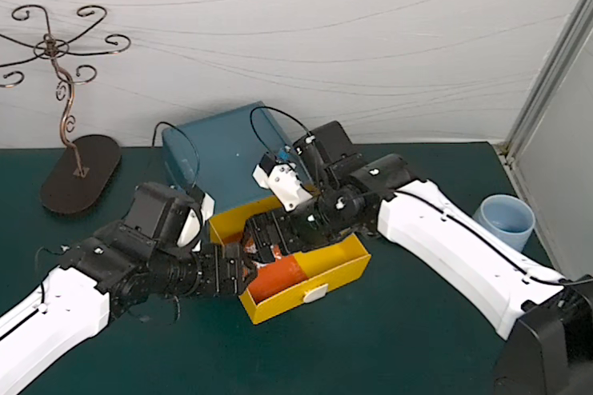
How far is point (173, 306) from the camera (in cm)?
71.3
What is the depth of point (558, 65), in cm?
108.5
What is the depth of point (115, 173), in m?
1.183
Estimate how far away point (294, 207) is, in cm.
78.5
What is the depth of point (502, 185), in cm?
120.4
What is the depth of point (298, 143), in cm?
72.3
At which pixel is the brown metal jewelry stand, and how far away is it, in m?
(84, 166), 1.170 m
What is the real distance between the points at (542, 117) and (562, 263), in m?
0.293
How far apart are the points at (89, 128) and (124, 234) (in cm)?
63.1
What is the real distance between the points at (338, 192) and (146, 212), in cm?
21.4
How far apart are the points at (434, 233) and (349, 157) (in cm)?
15.8
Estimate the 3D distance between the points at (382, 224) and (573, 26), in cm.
69.2
